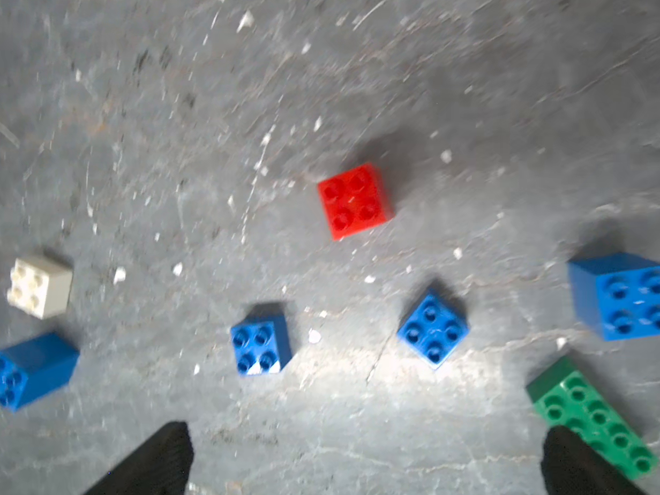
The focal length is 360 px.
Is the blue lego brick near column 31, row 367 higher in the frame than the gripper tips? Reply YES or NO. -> YES
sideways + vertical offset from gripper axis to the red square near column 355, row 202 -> Left: 10 millimeters and up: 15 millimeters
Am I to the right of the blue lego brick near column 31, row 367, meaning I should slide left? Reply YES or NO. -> YES
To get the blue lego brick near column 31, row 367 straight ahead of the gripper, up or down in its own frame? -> Down
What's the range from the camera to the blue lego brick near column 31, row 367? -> 260 millimeters
